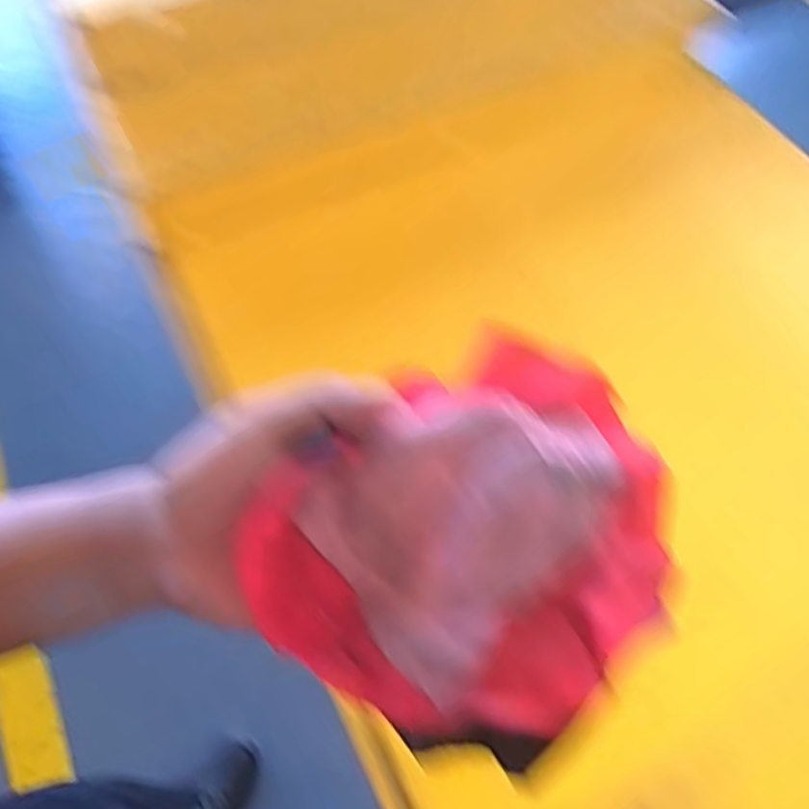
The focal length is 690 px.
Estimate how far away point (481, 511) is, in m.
0.254
